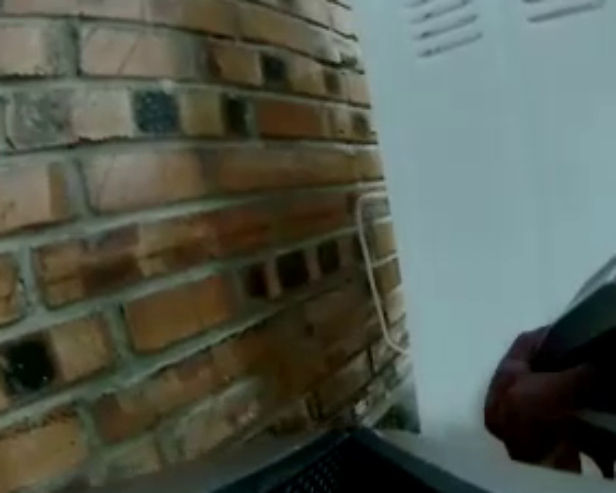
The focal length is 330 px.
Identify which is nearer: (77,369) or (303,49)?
(77,369)

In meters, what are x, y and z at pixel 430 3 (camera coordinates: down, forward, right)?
(-0.180, 0.204, 0.085)

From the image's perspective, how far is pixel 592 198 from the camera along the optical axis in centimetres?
16.3

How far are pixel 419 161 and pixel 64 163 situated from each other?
0.276 metres

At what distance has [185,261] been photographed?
11.87 inches

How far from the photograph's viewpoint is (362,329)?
1.580ft

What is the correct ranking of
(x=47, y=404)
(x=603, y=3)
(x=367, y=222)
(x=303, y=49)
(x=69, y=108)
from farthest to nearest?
(x=367, y=222) → (x=303, y=49) → (x=69, y=108) → (x=47, y=404) → (x=603, y=3)

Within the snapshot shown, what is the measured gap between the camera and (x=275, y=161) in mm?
384

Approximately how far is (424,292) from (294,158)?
235 millimetres

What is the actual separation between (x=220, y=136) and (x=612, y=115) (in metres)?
0.331

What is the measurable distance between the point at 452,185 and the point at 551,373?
0.143 meters

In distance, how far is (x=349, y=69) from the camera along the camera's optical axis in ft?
1.631

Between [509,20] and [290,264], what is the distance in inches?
12.44

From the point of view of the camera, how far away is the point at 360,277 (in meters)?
0.484

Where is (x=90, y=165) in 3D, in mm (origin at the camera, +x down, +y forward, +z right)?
(-67, 248, -177)

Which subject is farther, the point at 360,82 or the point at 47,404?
the point at 360,82

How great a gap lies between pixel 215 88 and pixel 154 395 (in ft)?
1.000

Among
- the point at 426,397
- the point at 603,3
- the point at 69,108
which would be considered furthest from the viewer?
the point at 426,397

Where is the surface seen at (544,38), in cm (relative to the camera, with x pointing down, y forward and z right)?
(-13.4, 16.1, 14.5)

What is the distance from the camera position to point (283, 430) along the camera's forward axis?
36.4cm

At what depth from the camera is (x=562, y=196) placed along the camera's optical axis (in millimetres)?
176

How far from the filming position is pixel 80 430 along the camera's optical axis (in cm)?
22.1

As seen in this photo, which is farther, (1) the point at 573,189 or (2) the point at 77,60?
(2) the point at 77,60
